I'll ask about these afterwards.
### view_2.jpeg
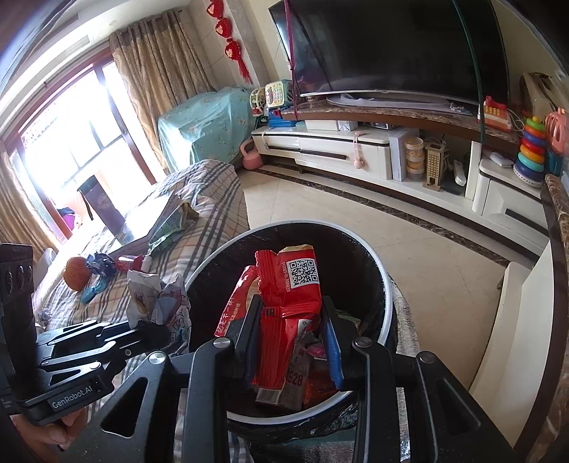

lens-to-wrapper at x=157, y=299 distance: 14.8 centimetres
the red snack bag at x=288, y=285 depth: 11.2 centimetres
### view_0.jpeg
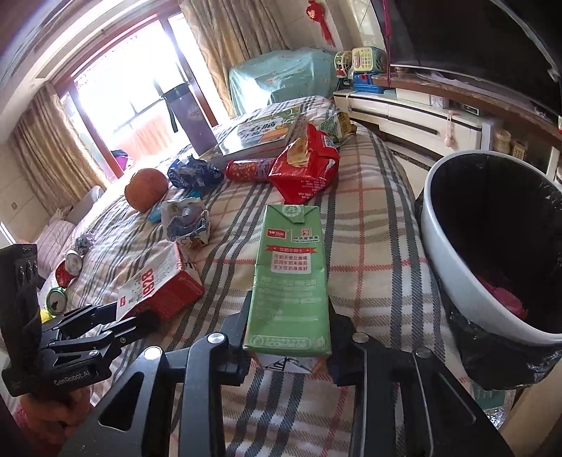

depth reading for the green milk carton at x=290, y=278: 9.3 centimetres
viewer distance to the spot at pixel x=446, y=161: 15.1 centimetres
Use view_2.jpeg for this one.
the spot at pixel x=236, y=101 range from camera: 147.2 centimetres
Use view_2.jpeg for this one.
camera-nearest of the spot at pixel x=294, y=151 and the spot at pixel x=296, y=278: the spot at pixel x=296, y=278
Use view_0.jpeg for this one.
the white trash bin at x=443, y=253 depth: 10.4 centimetres
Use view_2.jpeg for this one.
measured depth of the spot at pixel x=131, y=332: 11.9 centimetres
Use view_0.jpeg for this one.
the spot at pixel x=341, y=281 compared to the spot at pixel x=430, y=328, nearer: the spot at pixel x=430, y=328
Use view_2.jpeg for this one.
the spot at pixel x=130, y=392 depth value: 4.6 centimetres
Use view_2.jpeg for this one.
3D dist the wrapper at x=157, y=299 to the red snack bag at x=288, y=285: 11.4 centimetres
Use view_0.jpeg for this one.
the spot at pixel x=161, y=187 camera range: 37.2 centimetres
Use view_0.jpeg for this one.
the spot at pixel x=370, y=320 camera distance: 11.7 centimetres
